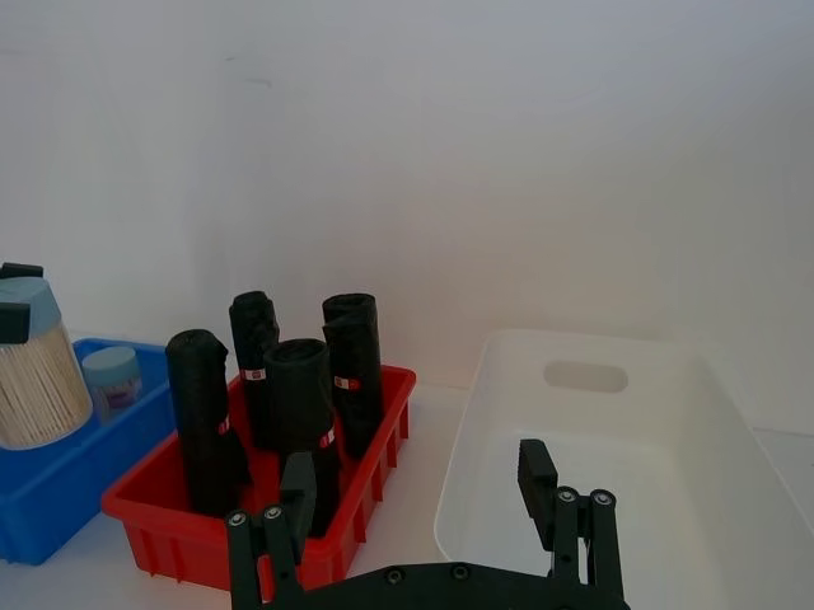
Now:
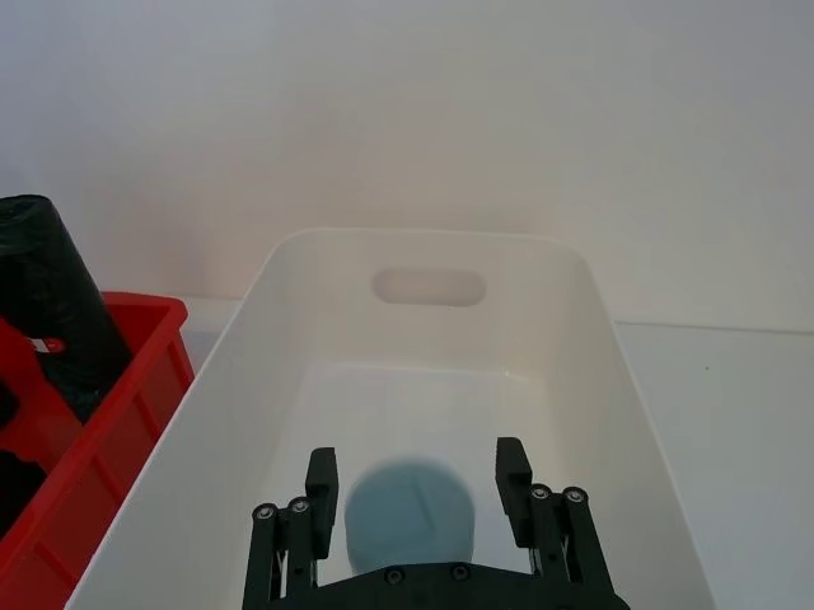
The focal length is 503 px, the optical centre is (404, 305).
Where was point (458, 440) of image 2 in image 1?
[610, 487]
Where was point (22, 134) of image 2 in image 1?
[311, 260]
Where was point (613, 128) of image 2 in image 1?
[720, 276]
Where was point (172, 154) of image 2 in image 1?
[405, 277]
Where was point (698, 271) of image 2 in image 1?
[797, 385]
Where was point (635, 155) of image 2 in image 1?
[737, 295]
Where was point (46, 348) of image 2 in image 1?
[347, 386]
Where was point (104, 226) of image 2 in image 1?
hidden
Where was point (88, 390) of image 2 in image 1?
[360, 419]
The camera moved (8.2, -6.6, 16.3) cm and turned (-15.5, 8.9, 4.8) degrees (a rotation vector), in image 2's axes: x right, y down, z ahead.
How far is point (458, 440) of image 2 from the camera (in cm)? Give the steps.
In image 1: (610, 487)
Lens distortion: small
With the camera's turn undone = (610, 487) rotated by (15.5, -8.9, -4.8) degrees = (523, 326)
Parallax in y = 326 - 440 = -114 px
Pixels from centre = 326 - 305 = 21 px
Depth = (focal length × move down - pixels from centre × move ahead) / parallax = (503 × (-6.6) - 21 × 16.3) / (-114) = (-3319.8 - 342.3) / (-114) = -3662.1 / (-114) = 32.1 cm
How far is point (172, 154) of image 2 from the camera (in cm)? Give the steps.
In image 1: (405, 277)
Lens distortion: small
With the camera's turn undone = (405, 277) rotated by (15.5, -8.9, -4.8) degrees = (315, 137)
Parallax in x = 315 - 172 = 143 px
Pixels from centre = 315 - 404 = -89 px
Depth = (focal length × move right - pixels from centre × move ahead) / parallax = (503 × 8.2 - (-89) × 16.3) / 143 = (4124.6 - (-1450.7)) / 143 = 5575.3 / 143 = 39.0 cm
